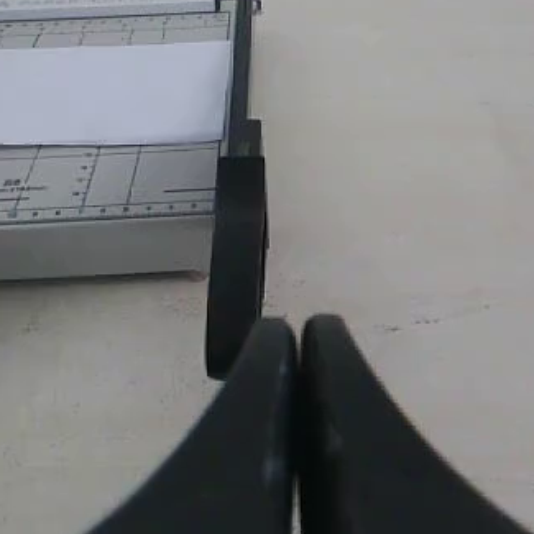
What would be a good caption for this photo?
A robot gripper near the handle of a paper cutter.
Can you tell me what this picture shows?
A dark two-fingered gripper reaches over a pale, scuffed surface towards the black handle of a grey paper cutter with a white sheet of paper on it.
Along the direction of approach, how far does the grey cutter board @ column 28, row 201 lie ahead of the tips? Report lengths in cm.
24.3 cm along the approach axis.
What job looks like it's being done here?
Apparently cutting paper with a paper cutter.
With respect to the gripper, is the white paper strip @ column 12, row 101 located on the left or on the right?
I'm going with left.
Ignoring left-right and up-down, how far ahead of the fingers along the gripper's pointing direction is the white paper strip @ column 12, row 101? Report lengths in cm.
32.5 cm from the fingertips.
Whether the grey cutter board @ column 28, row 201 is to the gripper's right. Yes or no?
No.
